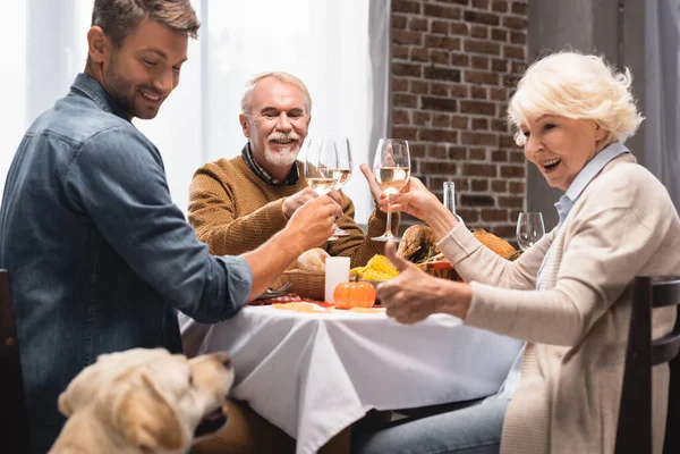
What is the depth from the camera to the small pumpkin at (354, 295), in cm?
165.3
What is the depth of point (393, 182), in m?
1.873
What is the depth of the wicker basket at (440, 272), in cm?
193.1
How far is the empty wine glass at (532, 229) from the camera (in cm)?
217.4
